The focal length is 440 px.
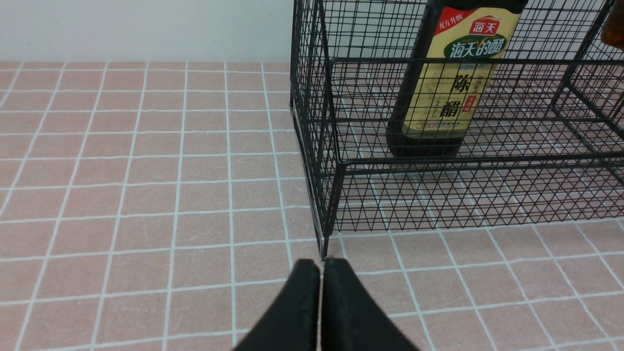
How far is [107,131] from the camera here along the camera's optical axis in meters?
0.467

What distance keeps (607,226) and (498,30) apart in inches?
9.59

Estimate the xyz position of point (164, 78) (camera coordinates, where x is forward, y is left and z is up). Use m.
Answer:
(0.547, 0.185, 0.128)

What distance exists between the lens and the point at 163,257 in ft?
1.187

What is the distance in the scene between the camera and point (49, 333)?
30.8cm

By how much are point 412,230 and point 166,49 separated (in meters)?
0.383

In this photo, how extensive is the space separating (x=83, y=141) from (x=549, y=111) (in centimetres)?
56.4

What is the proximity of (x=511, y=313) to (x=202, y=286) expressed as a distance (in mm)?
246

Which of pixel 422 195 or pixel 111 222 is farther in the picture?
pixel 422 195

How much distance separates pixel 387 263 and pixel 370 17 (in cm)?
29.4

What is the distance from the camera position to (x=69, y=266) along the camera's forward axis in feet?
1.139

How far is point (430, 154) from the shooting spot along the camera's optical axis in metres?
0.413

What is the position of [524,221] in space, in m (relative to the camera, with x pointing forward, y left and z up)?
(0.427, -0.203, -0.039)

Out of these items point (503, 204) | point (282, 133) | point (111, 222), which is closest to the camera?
point (111, 222)

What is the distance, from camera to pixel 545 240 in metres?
0.414

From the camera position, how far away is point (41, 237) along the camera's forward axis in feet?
1.196

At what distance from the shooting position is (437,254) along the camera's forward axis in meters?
0.390

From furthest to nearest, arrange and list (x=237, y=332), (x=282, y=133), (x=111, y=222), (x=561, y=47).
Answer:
(x=561, y=47), (x=282, y=133), (x=111, y=222), (x=237, y=332)

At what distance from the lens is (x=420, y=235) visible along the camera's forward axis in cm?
40.4

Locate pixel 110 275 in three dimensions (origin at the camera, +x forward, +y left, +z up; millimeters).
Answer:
(346, 159, -74)

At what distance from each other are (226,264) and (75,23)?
0.366 m
